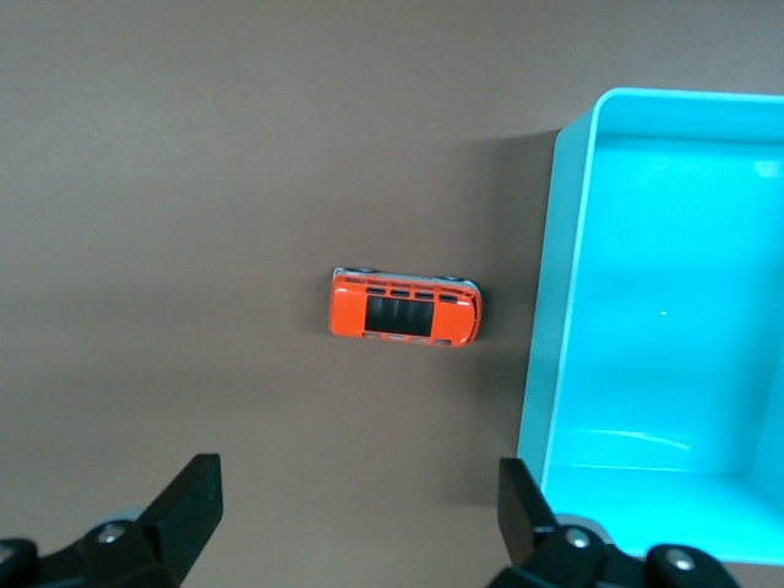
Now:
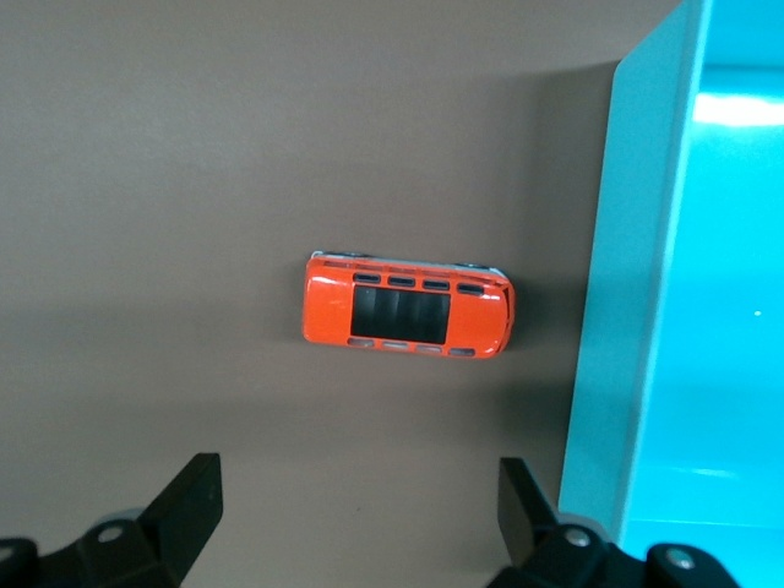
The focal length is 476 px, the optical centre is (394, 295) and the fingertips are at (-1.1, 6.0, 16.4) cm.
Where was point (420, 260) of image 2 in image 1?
[413, 274]
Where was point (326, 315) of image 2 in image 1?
[346, 316]
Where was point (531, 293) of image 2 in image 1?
[495, 297]
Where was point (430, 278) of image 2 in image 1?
[420, 290]
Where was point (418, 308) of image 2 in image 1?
[411, 311]
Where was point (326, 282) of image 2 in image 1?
[347, 292]
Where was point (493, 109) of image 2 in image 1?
[467, 164]
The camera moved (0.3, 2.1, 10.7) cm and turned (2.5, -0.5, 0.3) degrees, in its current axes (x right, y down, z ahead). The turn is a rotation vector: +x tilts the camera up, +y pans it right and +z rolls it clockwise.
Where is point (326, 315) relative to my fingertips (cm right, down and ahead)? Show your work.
Same point in image 1: (346, 316)
Lens distortion: small
Without the rotation = (346, 316) rotated by (-2.5, 0.5, -0.3) degrees = (350, 337)
Disparity in x = 350 - 326 = 24 px
Pixels from centre = 350 - 394 = -44 px
Depth = (focal length * move right - pixels from centre * move ahead) / disparity = (476 * 0.3 - (-44) * 10.7) / 24 = (142.8 - (-470.8)) / 24 = 613.6 / 24 = 25.6 cm
Right of the camera = (x - centre x) * depth / focal length = (326 - 394) * 25.6 / 476 = -3.7 cm
Down from the camera = (y - centre y) * depth / focal length = (315 - 295) * 25.6 / 476 = 1.1 cm
From the fingertips = (right, down, depth) - fingertips = (-3.7, 1.1, 25.6) - (-1.1, 6.0, 16.4) = (-2.6, -4.9, 9.2) cm
Would the fingertips close on that exact spot? no
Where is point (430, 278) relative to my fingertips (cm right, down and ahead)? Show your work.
Same point in image 1: (420, 290)
Lens distortion: small
Without the rotation = (420, 290) rotated by (-2.5, 0.5, -0.3) degrees = (424, 311)
Disparity in y = 311 - 278 = 33 px
Pixels from centre = 311 - 295 = 16 px
Depth = (focal length * move down - pixels from centre * move ahead) / disparity = (476 * 2.1 - 16 * 10.7) / 33 = (999.6 - 171.2) / 33 = 828.4 / 33 = 25.1 cm
Right of the camera = (x - centre x) * depth / focal length = (430 - 394) * 25.1 / 476 = 1.9 cm
Down from the camera = (y - centre y) * depth / focal length = (278 - 295) * 25.1 / 476 = -0.9 cm
From the fingertips = (right, down, depth) - fingertips = (1.9, -0.9, 25.1) - (-1.1, 6.0, 16.4) = (3.0, -6.9, 8.7) cm
Would the fingertips close on that exact spot? no
